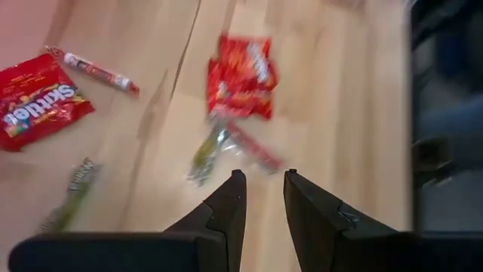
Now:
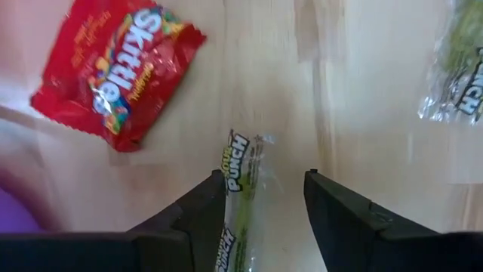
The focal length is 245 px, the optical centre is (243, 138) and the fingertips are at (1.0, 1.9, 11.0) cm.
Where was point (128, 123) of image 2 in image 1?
[23, 134]
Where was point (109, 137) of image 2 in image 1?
[3, 138]
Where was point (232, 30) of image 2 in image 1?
[110, 112]
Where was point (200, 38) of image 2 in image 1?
[91, 109]
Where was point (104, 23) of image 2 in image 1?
[38, 80]
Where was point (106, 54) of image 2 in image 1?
[30, 95]
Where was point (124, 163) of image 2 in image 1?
[1, 157]
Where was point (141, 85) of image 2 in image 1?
[45, 117]
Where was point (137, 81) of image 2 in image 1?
[44, 115]
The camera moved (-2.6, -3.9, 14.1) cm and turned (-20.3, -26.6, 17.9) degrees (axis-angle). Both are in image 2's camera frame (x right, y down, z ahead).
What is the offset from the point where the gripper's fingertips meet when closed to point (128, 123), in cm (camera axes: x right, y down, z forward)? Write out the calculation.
In image 1: (23, 134)
Lens distortion: small
With the camera's turn undone = (23, 134) rotated by (20.3, 26.6, -17.9) degrees = (167, 95)
Disparity in x = 167 - 128 = 39 px
Pixels from centre = 167 - 243 = -76 px
Depth = (focal length × move right - pixels from centre × move ahead) / disparity = (245 × (-2.6) - (-76) × 14.1) / 39 = (-637 - (-1071.6)) / 39 = 434.6 / 39 = 11.1 cm
Right of the camera = (x - centre x) × depth / focal length = (128 - 243) × 11.1 / 245 = -5.2 cm
Down from the camera = (y - centre y) × depth / focal length = (123 - 138) × 11.1 / 245 = -0.7 cm
Offset = (right, down, depth) - fingertips = (-5.2, -0.7, 11.1) - (1.0, 1.9, 11.0) = (-6.2, -2.6, 0.1) cm
Between the fingers? no
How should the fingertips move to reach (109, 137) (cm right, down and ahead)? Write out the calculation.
In image 1: (3, 138)
Lens distortion: small
With the camera's turn undone = (3, 138) rotated by (20.3, 26.6, -17.9) degrees = (158, 102)
Disparity in x = 158 - 109 = 49 px
Pixels from centre = 158 - 243 = -85 px
Depth = (focal length × move right - pixels from centre × move ahead) / disparity = (245 × (-2.6) - (-85) × 14.1) / 49 = (-637 - (-1198.5)) / 49 = 561.5 / 49 = 11.5 cm
Right of the camera = (x - centre x) × depth / focal length = (109 - 243) × 11.5 / 245 = -6.3 cm
Down from the camera = (y - centre y) × depth / focal length = (137 - 138) × 11.5 / 245 = 0.0 cm
Offset = (right, down, depth) - fingertips = (-6.3, 0.0, 11.5) - (1.0, 1.9, 11.0) = (-7.3, -1.9, 0.5) cm
Between the fingers? no
